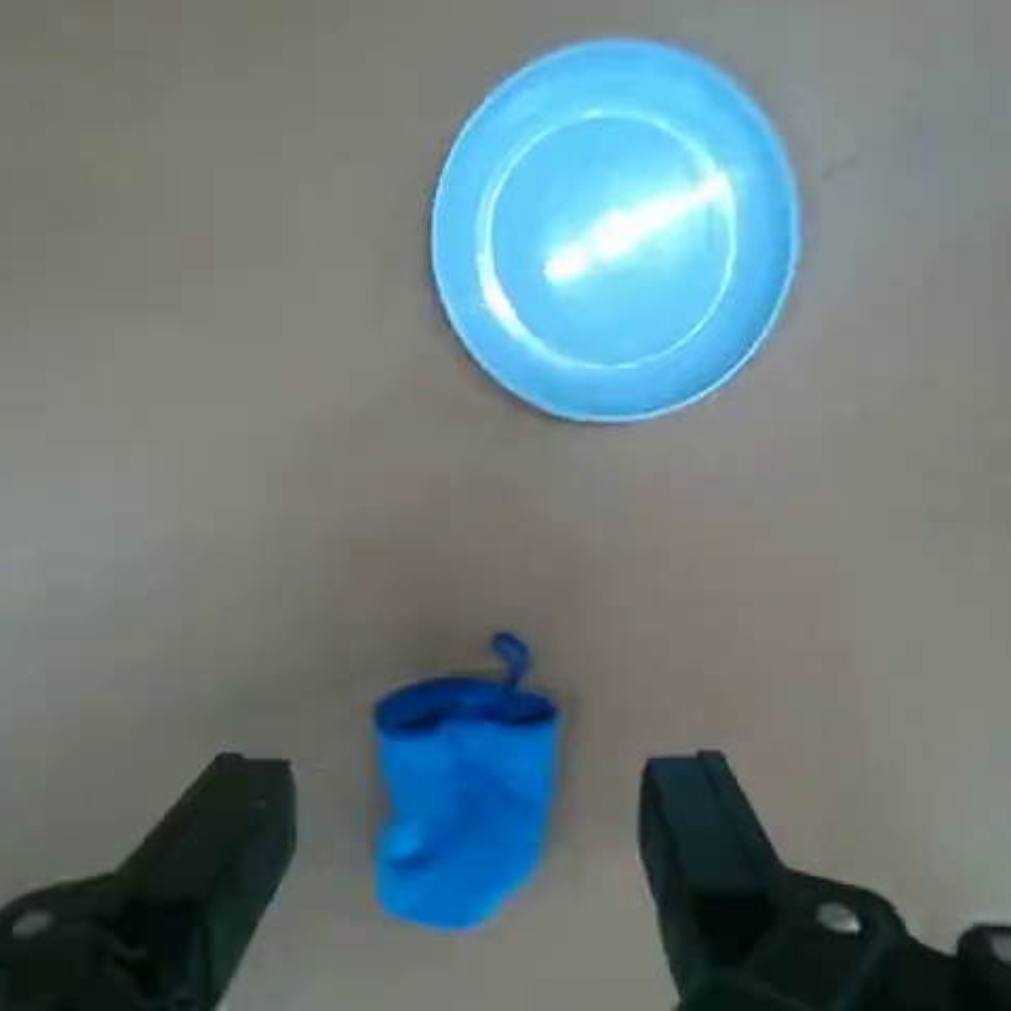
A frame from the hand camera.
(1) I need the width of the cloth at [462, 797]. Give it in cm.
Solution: Approx. 10.6 cm
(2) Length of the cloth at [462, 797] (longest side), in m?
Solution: Approx. 0.167 m
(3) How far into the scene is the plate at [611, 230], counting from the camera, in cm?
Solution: Approx. 45.2 cm
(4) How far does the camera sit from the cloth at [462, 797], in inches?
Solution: Approx. 19.5 in
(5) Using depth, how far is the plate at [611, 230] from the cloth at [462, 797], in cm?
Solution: Approx. 34.4 cm
